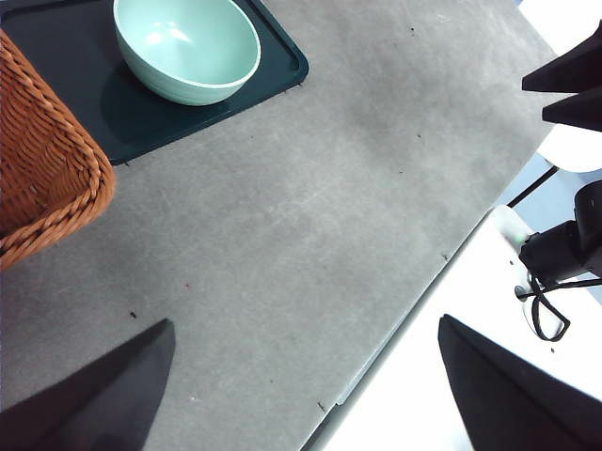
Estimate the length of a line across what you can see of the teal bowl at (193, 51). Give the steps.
True size ≈ 11.5 cm
Edges: (121, 53), (260, 53)
Size in the image = 260 - 121 = 139 px
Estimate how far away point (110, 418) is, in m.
0.09
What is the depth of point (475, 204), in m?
0.53
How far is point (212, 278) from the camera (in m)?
0.34
